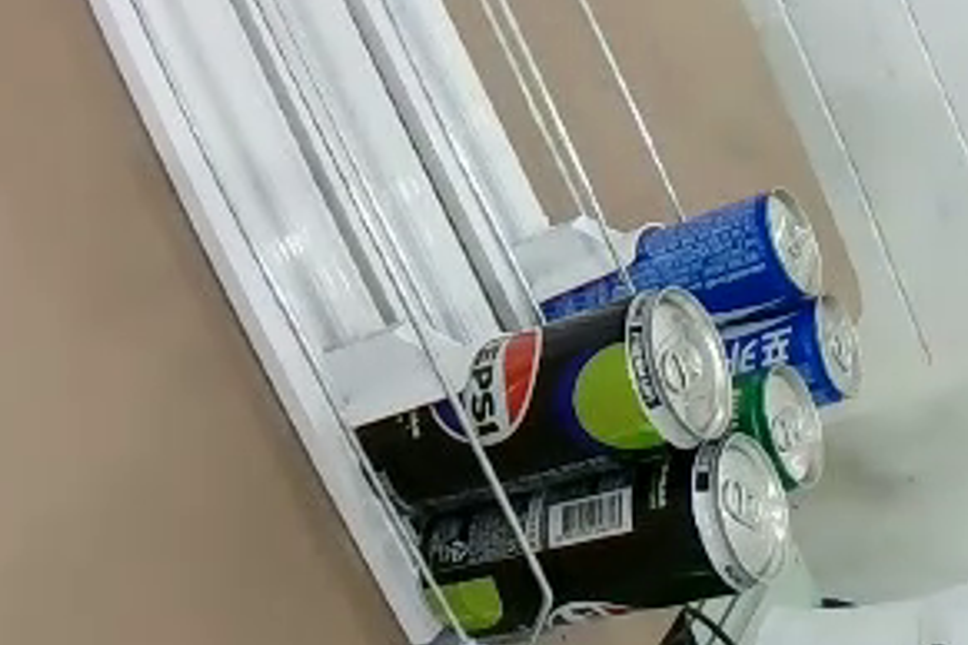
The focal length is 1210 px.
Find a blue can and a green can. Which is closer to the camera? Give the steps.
Blue can: at (743, 254), depth ≈ 52.3 cm
Green can: at (773, 397), depth ≈ 46.7 cm
Compare the depths: 46.7 < 52.3
Answer: green can
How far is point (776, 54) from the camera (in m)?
2.016
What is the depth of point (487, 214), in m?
0.574
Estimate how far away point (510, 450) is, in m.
0.411
